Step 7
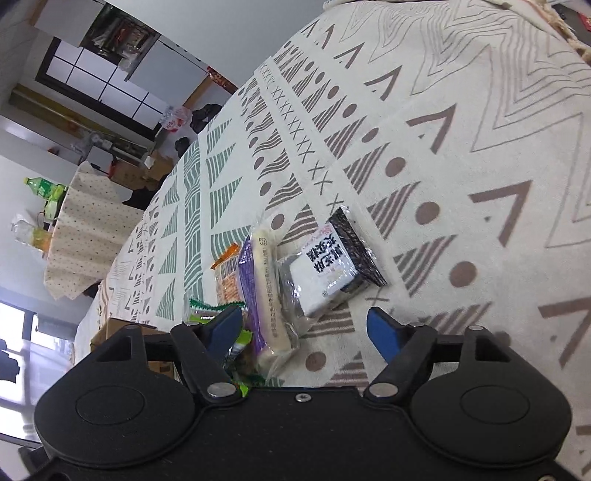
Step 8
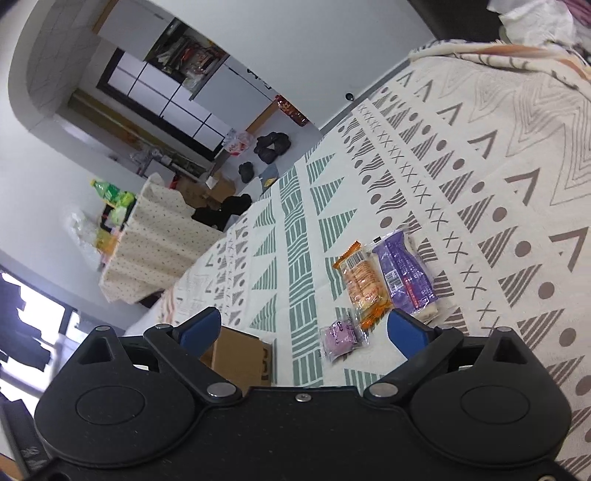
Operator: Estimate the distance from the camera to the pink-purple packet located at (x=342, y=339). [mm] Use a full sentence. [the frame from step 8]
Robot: From the lens, the pink-purple packet located at (x=342, y=339) is about 290 mm away.
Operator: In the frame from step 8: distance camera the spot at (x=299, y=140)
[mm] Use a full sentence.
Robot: Measured from the camera, the spot at (x=299, y=140) is 1774 mm away.
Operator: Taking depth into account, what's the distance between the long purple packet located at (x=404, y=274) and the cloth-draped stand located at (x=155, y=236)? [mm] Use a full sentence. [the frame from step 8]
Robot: Between the long purple packet located at (x=404, y=274) and the cloth-draped stand located at (x=155, y=236), the distance is 954 mm.
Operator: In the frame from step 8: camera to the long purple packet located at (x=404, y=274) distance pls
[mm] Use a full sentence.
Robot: The long purple packet located at (x=404, y=274) is at a depth of 264 mm.
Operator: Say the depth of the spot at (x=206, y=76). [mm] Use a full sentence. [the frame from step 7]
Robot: Seen from the camera, the spot at (x=206, y=76) lies at a depth of 2161 mm.
